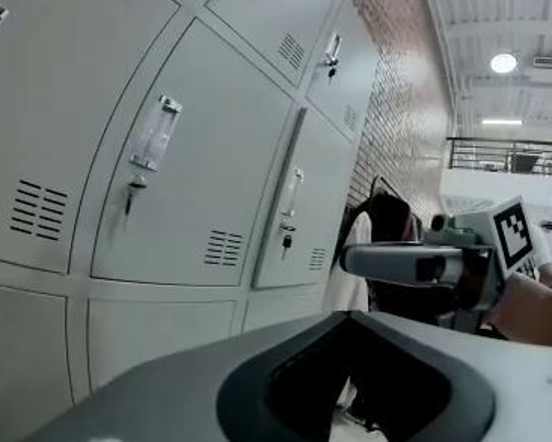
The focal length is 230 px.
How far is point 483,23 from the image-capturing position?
2249 millimetres

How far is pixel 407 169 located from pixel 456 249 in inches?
108.79

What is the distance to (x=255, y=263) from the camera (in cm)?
49.0

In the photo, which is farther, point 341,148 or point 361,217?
point 361,217

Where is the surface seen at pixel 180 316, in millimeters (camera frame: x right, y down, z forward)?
(-171, 163, 391)

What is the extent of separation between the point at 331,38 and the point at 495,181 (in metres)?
5.335

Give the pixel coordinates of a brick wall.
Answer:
[386, 21]

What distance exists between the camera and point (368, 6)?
1.326 meters

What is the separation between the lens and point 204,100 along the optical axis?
35.8 cm

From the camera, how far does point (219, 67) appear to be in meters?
0.358

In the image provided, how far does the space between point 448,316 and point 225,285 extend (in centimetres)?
38.5

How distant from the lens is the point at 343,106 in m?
0.611

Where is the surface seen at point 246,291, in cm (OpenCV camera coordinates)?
(-6.5, 14.8, 48.3)

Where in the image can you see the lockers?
(184, 172)

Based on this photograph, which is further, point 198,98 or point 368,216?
point 368,216

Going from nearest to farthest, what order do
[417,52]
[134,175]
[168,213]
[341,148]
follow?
1. [134,175]
2. [168,213]
3. [341,148]
4. [417,52]

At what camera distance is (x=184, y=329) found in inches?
15.66

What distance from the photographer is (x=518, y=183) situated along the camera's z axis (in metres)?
2.978

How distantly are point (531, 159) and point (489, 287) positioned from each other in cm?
608.8
